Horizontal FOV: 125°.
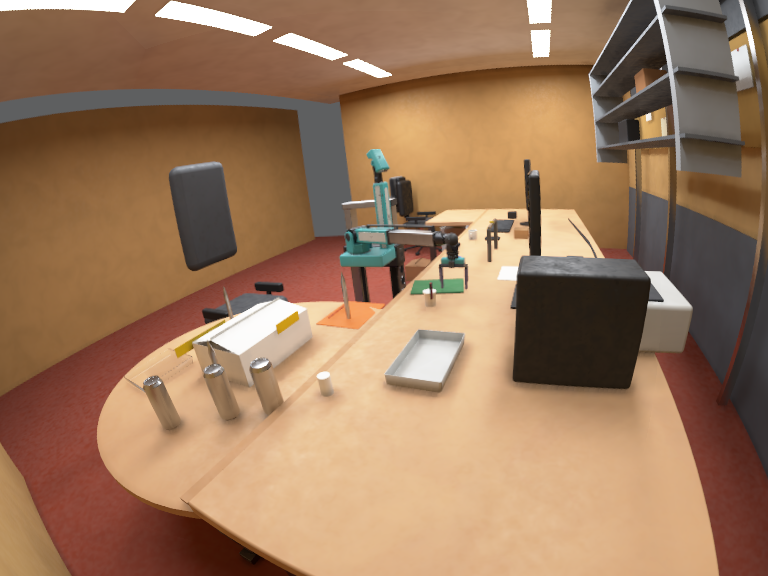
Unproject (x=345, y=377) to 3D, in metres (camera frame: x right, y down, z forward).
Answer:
(-0.153, 0.356, 1.369)

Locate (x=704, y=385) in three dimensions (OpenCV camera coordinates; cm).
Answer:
(237.0, 72.1, 177.8)

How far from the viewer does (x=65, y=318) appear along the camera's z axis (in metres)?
3.413

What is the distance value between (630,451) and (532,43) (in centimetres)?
486.7

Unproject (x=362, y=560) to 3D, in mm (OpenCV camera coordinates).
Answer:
(-48, 605, 622)

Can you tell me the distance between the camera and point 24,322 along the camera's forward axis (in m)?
2.828

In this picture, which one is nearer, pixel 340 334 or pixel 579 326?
pixel 579 326

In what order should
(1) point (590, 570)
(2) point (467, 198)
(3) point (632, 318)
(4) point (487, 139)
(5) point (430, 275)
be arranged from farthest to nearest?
(2) point (467, 198) → (4) point (487, 139) → (5) point (430, 275) → (3) point (632, 318) → (1) point (590, 570)

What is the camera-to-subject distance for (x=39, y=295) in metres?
3.043

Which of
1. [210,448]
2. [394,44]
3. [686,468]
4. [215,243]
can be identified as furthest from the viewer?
[394,44]

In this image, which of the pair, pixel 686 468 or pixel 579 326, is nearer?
pixel 686 468

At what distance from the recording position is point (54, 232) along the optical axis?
10.508ft

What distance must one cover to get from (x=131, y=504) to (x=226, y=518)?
4.869 ft

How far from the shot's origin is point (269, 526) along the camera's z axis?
71.7 cm

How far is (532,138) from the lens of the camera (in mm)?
5225

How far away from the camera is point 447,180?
6.120 metres

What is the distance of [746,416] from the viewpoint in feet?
4.255

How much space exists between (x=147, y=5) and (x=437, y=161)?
5.236 metres

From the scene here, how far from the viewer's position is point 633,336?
3.094 ft

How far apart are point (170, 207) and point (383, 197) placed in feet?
14.413

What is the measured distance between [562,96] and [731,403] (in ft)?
16.883

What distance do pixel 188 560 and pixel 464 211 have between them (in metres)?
5.299

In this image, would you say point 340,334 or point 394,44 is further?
point 394,44
